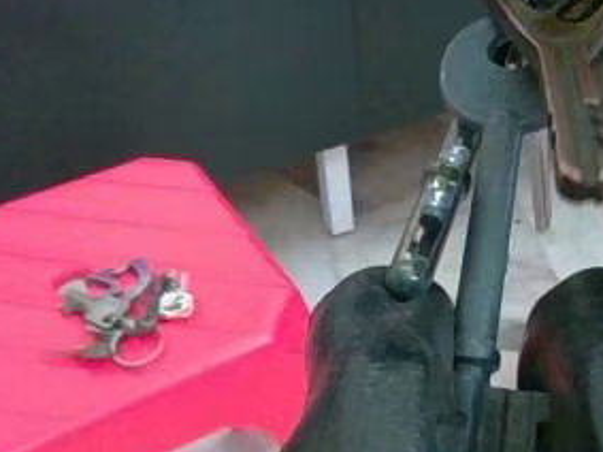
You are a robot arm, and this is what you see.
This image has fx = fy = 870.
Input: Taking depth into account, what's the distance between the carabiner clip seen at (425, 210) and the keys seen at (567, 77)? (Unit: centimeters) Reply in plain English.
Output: Around 2.3 cm, point to point.
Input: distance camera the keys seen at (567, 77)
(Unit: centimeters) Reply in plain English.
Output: Close to 10.1 cm.
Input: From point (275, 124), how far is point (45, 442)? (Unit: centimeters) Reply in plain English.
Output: Straight line: 63.9 cm.
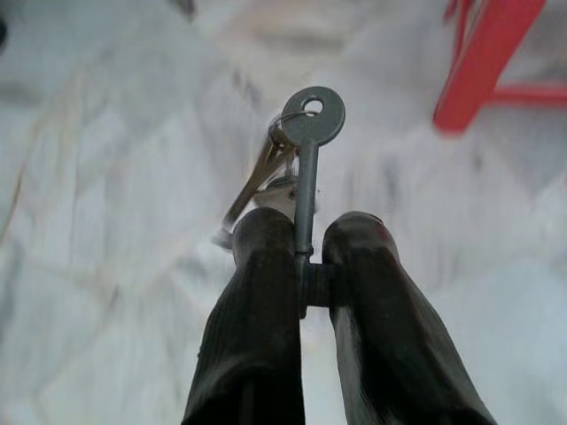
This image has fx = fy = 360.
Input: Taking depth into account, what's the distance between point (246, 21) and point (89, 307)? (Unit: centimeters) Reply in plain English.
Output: Around 83.8 cm, point to point.
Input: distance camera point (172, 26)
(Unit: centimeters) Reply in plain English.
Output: Close to 103.9 cm.
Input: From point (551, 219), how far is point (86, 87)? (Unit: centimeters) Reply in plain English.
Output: Straight line: 121.1 cm.
